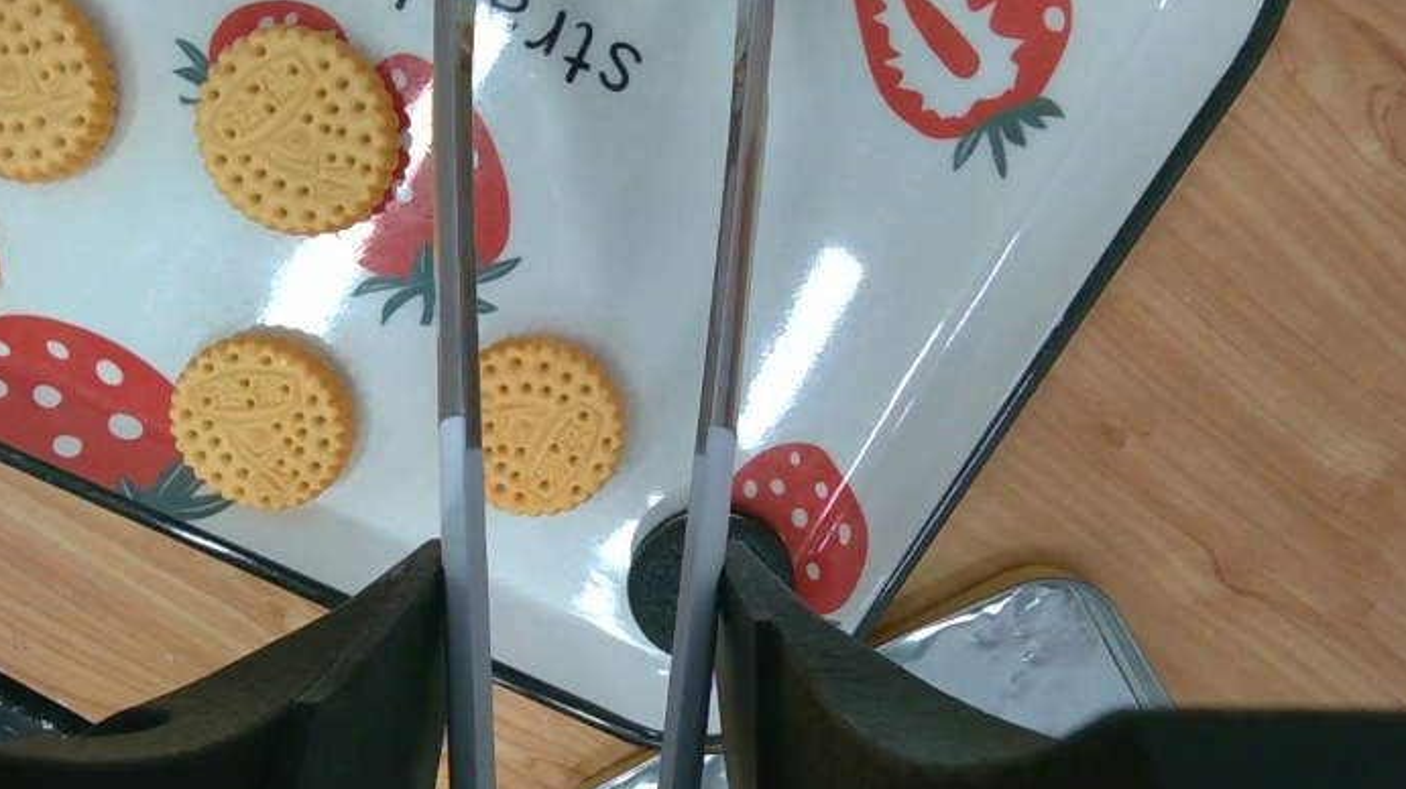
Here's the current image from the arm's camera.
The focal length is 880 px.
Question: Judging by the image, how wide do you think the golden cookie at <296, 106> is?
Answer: 0.049 m

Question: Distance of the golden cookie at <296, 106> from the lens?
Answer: 0.205 m

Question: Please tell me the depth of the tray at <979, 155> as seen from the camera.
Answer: 0.211 m

